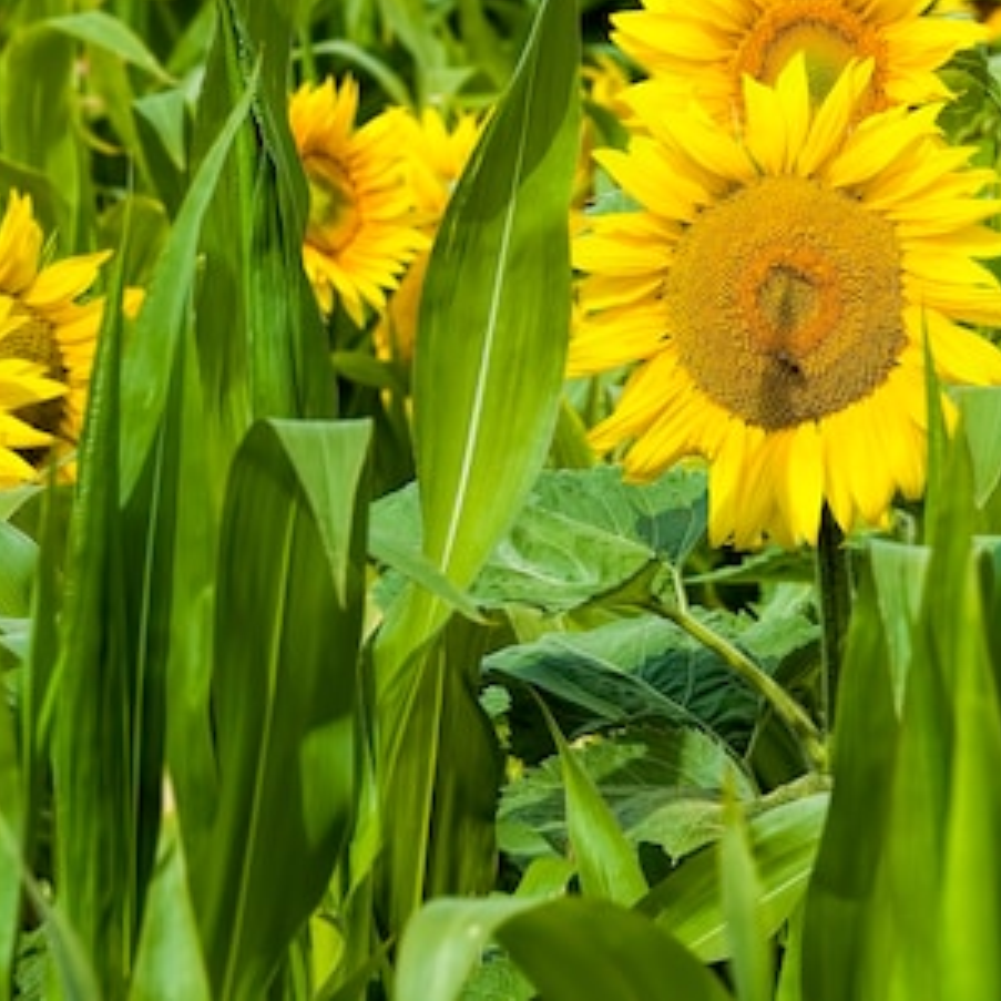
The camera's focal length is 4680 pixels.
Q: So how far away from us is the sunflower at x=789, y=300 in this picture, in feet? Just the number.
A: 6.1
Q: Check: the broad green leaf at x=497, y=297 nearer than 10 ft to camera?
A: Yep
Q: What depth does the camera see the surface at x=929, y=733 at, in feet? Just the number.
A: 5.3
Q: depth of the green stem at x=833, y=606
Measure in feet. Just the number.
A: 6.1
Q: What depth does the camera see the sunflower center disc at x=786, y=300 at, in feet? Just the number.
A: 6.1
